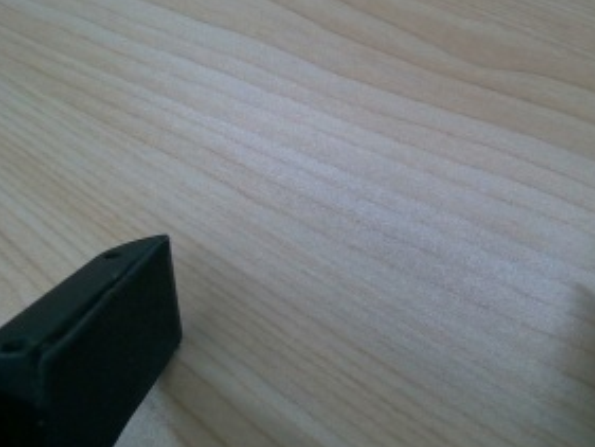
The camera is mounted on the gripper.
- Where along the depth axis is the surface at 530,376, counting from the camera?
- 11.2cm.
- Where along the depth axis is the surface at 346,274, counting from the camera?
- 13.0cm.
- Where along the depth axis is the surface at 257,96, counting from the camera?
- 16.0cm.
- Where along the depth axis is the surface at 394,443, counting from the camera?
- 11.1cm.
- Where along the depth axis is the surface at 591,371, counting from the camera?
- 11.0cm.
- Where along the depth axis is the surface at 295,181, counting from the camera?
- 14.5cm.
